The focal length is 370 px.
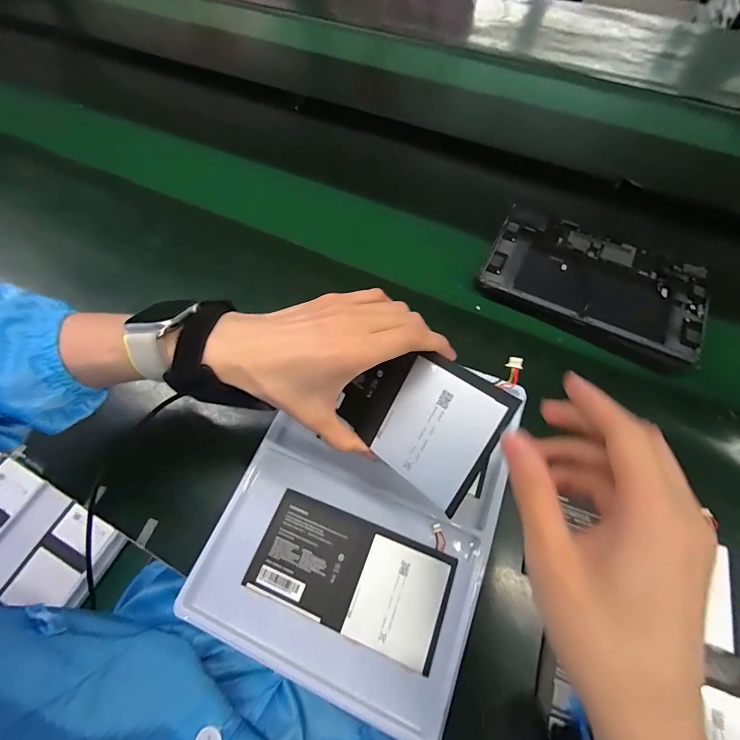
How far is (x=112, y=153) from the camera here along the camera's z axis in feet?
2.206

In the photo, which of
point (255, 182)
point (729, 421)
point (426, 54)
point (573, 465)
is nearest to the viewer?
point (573, 465)

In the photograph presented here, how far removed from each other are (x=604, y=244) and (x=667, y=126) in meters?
0.472

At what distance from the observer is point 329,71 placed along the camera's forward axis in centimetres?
81.1

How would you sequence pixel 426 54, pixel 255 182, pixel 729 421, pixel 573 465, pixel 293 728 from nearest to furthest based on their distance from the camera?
pixel 573 465, pixel 293 728, pixel 729 421, pixel 255 182, pixel 426 54

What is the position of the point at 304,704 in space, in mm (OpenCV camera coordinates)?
(-63, 322, 356)

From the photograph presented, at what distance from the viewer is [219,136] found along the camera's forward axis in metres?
0.766

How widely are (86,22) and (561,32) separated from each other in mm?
1221

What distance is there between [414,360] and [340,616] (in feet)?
0.763

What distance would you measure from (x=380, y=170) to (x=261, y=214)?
24.4 cm

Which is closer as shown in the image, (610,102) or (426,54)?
(610,102)

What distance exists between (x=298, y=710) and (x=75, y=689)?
198mm

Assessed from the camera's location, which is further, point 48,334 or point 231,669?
point 231,669

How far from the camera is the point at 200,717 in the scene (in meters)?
0.289

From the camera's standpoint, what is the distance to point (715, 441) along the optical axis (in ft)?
1.230

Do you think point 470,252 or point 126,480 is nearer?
point 126,480

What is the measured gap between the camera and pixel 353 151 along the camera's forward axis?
699mm

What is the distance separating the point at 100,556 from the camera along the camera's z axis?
1.790 feet

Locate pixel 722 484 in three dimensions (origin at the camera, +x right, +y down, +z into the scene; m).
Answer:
(0.337, 0.109, 0.355)

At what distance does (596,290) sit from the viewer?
1.483ft

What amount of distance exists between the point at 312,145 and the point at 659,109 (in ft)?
2.208

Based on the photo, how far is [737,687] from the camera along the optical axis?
0.292 meters

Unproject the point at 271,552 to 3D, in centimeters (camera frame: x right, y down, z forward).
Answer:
(-9.1, 16.8, 34.3)
